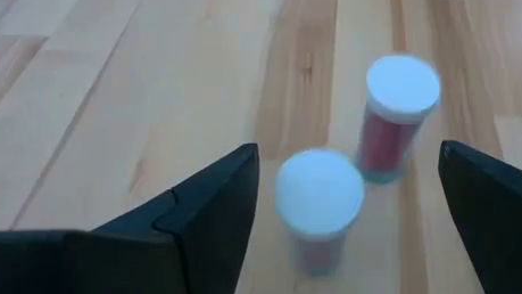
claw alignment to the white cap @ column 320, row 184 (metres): 0.009 left / 0.004 down
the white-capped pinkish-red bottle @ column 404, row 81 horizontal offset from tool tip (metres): 0.021 right
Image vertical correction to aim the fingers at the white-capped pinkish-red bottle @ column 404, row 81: up
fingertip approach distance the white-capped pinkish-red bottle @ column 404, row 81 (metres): 0.027
